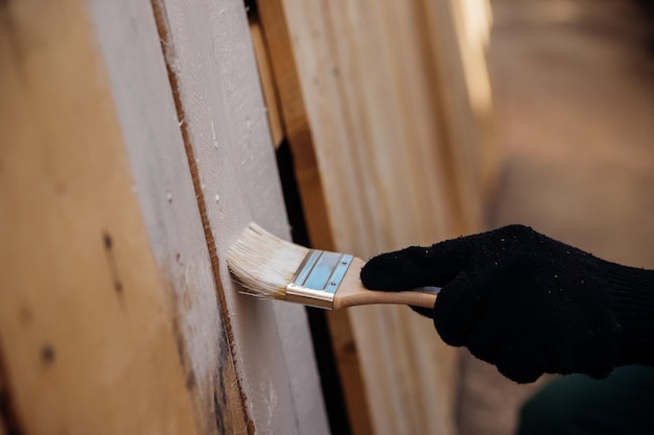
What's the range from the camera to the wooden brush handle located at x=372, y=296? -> 78.1 centimeters, roughly.
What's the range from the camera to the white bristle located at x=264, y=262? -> 78.7 centimeters, roughly.
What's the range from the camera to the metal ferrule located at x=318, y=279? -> 78.9 centimeters, roughly.
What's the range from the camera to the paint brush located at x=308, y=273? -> 79.1 centimeters, roughly.
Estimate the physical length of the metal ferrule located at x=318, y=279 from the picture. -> I'd guess 4.7 centimeters.
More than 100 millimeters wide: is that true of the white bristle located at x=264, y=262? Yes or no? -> No.
